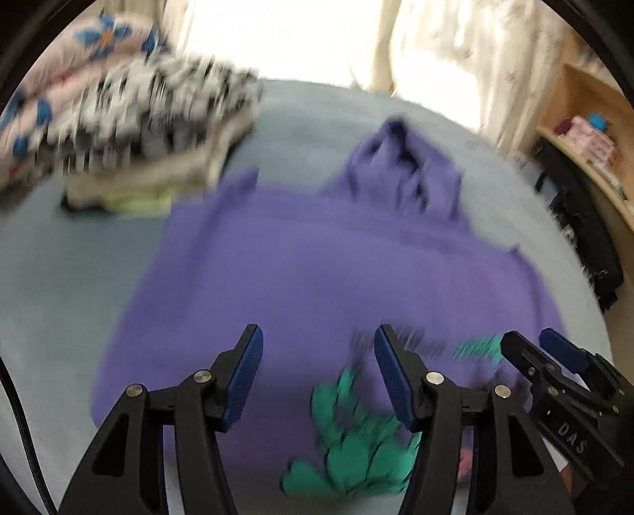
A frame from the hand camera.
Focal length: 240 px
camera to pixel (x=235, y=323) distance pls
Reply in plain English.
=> The depth is 15.1cm.
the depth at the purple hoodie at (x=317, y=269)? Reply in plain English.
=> It's roughly 18.8cm from the lens.
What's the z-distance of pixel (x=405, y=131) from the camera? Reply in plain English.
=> Looks like 35.0cm.
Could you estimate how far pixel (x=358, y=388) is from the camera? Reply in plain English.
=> I'd say 13.2cm.
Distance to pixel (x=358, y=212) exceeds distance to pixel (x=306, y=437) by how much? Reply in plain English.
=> Around 12.7cm deeper.
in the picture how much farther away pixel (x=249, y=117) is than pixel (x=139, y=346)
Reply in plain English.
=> by 23.4cm
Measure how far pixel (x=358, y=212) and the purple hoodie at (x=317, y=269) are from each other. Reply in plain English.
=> It's about 8.8cm.
